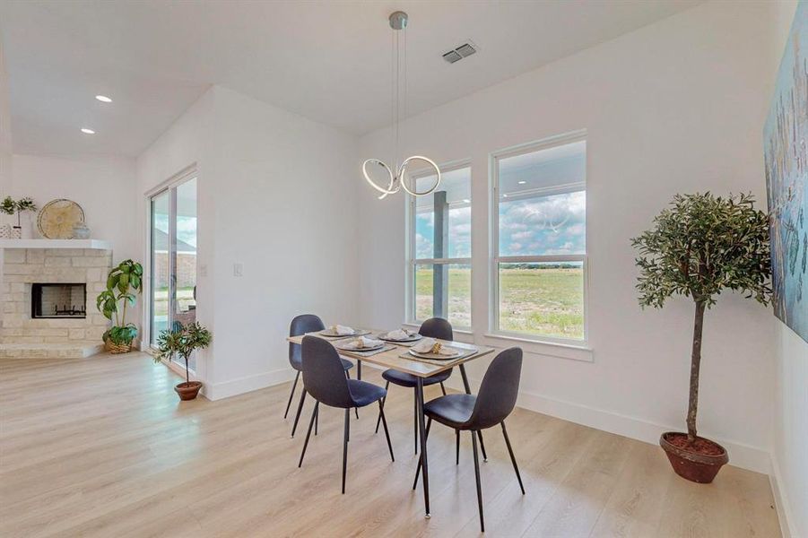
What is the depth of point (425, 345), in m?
2.15
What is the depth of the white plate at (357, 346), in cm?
228.9
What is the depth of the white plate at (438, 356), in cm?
207.2
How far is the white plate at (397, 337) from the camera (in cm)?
260.3
